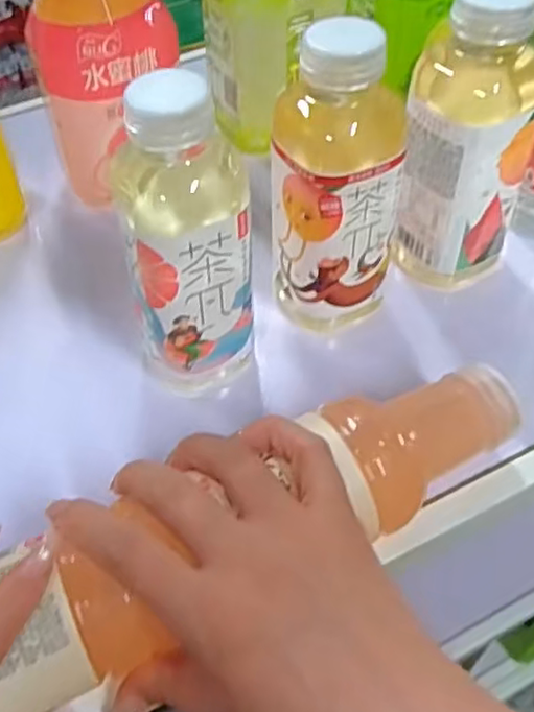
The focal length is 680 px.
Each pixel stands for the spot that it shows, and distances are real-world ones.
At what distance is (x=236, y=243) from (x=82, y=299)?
0.171 m

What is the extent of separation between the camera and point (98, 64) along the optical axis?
41.0 cm

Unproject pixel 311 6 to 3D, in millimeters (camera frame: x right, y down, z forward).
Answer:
(32, -244, 446)

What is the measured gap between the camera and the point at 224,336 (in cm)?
37.9

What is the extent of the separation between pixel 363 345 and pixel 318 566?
208mm

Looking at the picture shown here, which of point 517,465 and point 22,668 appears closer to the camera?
point 22,668

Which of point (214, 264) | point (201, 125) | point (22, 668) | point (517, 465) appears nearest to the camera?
point (22, 668)

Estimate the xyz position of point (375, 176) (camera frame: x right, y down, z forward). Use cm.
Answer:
(5.5, -9.2, 34.2)

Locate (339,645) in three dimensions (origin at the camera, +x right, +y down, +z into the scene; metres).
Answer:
(0.023, 0.094, 0.250)

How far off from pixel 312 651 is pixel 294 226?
21.0 cm

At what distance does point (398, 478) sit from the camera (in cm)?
32.8

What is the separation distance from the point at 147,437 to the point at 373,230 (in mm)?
177

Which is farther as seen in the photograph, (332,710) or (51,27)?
(51,27)

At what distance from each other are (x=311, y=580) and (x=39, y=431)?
200 mm

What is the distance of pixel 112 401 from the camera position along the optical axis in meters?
0.413

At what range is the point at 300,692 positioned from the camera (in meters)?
0.242

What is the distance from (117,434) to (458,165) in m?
0.246

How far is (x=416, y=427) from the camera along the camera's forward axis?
0.336 m

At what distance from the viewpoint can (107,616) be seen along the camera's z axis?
0.928 ft

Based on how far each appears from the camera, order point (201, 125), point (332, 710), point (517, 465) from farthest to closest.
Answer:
point (517, 465), point (201, 125), point (332, 710)

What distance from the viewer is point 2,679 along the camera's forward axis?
25.9cm

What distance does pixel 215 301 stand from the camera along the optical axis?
13.90 inches
